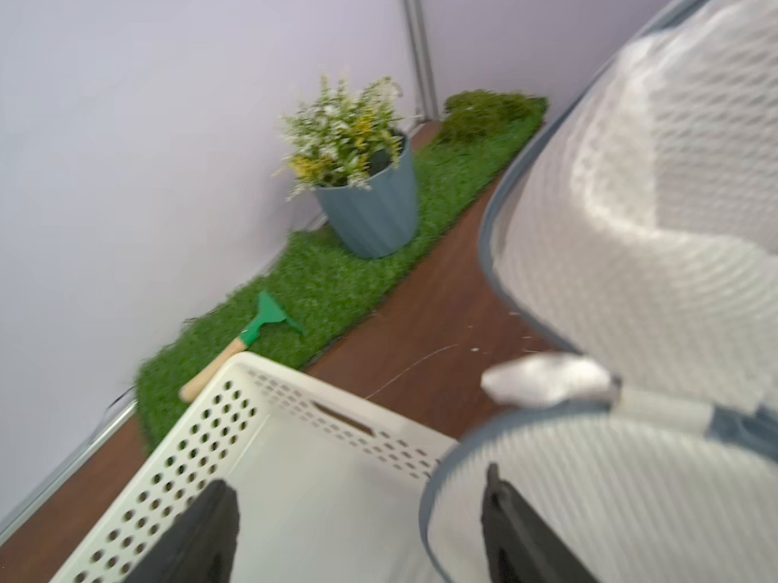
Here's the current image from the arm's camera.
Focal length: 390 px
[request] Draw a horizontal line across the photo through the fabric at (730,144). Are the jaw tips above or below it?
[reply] In the photo, the jaw tips are below the fabric at (730,144).
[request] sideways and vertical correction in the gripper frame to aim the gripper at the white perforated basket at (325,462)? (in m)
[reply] The gripper should go 0.026 metres left and 0.215 metres down.
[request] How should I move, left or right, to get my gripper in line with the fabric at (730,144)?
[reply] Confirmed: right.
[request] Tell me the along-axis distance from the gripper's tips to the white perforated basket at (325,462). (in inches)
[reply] About 6.9 inches, forward only.
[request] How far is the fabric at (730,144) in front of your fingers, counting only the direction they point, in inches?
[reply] 1.0 inches along the approach axis.
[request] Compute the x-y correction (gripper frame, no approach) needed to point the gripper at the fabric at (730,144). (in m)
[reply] The sideways and vertical offset from the gripper's axis to the fabric at (730,144) is 0.083 metres right and 0.073 metres up.
